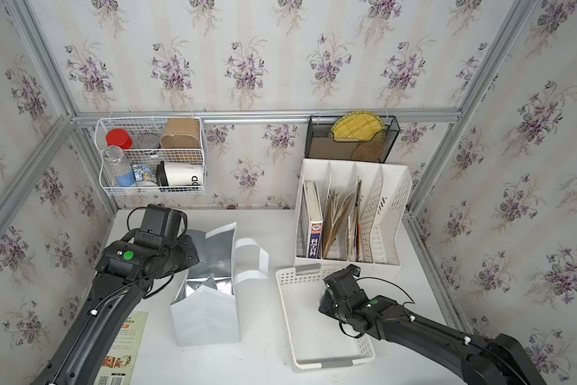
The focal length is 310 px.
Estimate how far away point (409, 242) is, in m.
1.13
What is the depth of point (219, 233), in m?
0.83
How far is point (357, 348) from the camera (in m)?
0.87
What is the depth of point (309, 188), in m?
0.94
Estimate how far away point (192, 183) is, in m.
0.96
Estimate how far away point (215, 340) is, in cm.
87.2
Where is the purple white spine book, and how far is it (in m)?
(312, 200), 0.908 m
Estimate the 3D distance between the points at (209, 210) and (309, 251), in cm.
48.4
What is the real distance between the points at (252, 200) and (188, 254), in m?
0.64
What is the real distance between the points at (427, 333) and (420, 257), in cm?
65.6
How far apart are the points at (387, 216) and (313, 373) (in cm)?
59.8
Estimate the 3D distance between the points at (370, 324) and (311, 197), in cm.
41.3
